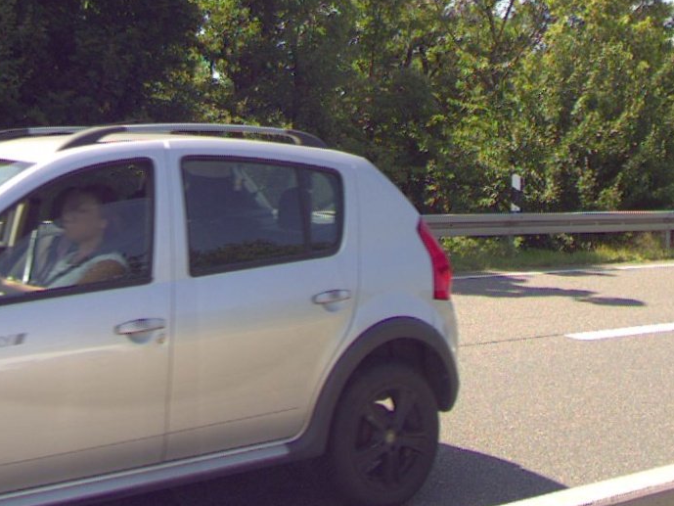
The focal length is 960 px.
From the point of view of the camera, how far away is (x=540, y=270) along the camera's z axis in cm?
496

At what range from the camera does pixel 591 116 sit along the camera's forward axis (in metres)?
21.9

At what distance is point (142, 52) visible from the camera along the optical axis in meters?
15.6

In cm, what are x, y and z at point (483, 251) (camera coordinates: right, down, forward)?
(65, -2, 474)

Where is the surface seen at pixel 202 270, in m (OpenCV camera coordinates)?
(-0.53, 0.07, 3.76)

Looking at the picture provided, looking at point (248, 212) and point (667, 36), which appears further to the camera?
point (667, 36)

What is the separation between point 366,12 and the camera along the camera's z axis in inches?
1263

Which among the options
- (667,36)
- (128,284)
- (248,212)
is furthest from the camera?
(667,36)

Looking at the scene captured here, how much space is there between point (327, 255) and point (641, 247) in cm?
1390

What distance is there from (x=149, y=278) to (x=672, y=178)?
20.3 metres

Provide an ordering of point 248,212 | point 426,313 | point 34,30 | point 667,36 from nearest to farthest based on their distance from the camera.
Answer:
point 248,212, point 426,313, point 34,30, point 667,36

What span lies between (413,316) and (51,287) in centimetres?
164

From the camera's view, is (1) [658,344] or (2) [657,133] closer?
(1) [658,344]

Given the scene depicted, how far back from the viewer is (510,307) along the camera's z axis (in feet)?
15.7

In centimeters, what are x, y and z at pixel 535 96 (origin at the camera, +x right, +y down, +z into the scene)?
(429, -339, 2264)

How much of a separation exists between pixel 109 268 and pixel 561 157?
18.9m

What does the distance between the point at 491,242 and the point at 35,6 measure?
11525mm

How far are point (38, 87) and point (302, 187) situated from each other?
1132 centimetres

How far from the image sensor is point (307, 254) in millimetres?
4529

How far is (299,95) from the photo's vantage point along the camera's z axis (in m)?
17.6

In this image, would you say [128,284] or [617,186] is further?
[617,186]

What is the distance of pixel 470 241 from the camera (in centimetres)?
484

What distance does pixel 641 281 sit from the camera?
13.1 m
